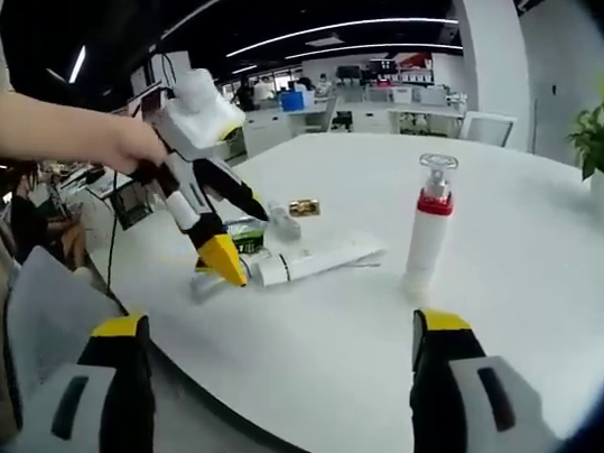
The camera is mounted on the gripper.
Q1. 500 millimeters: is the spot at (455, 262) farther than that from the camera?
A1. no

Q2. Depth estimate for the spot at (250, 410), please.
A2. roughly 170 millimeters

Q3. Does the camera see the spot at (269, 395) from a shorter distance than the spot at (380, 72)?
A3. yes

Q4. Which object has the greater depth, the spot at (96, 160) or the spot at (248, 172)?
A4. the spot at (248, 172)

